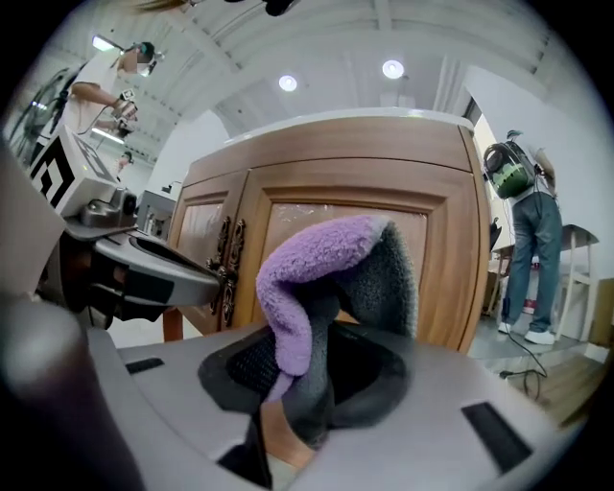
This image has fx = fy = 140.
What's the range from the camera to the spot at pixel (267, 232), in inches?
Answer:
6.7 in
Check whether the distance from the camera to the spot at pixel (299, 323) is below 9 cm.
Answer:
Yes
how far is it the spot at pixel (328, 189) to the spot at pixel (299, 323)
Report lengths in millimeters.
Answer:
125 mm
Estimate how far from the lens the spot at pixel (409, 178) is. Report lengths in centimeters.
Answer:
11.0 cm
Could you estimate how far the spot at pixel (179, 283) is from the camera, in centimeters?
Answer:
8.3 cm
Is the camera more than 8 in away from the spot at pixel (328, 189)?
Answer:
No
